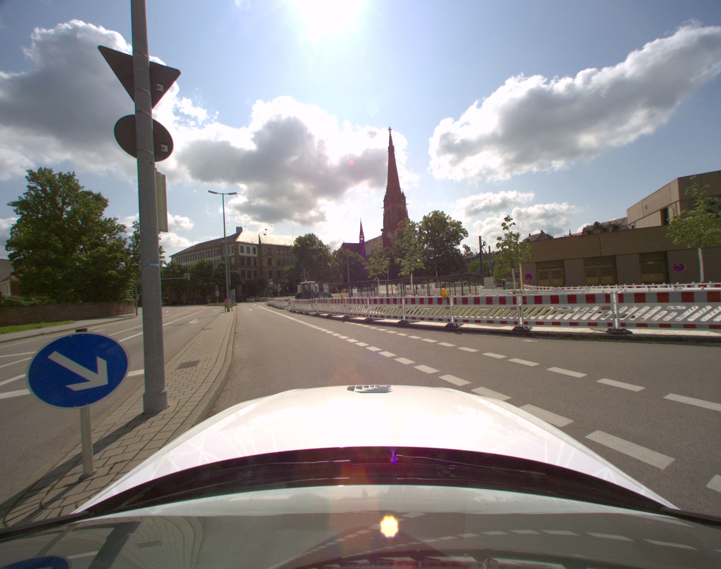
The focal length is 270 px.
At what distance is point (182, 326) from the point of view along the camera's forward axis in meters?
16.1

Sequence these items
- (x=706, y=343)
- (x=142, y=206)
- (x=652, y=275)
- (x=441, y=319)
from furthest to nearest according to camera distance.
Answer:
1. (x=652, y=275)
2. (x=441, y=319)
3. (x=706, y=343)
4. (x=142, y=206)

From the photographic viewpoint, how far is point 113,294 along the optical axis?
40.0 metres

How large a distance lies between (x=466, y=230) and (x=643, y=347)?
2539 inches

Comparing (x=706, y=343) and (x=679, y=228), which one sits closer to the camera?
(x=706, y=343)

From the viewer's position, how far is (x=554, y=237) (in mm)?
20887

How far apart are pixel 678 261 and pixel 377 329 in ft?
71.2

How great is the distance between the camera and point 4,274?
221ft

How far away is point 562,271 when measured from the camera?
20.9 meters

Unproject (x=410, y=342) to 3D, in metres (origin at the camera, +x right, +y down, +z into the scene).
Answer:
(1.19, 1.54, 7.11)

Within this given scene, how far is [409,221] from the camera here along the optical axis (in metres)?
17.3

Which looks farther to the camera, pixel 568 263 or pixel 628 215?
pixel 628 215

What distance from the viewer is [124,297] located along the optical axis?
1914 inches

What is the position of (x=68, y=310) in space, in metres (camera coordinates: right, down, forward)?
(-38.11, 3.50, 34.60)

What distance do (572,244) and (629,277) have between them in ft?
13.1

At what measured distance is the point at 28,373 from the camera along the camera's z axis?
6605mm

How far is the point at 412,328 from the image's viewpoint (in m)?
9.95

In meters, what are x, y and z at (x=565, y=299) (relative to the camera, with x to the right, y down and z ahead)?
(5.62, 0.47, 7.59)

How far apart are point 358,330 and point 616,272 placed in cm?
2080

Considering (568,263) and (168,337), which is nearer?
(168,337)

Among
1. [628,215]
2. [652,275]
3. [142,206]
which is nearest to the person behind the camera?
[142,206]

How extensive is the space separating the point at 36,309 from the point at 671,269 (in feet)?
197

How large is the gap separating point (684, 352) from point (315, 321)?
12470mm
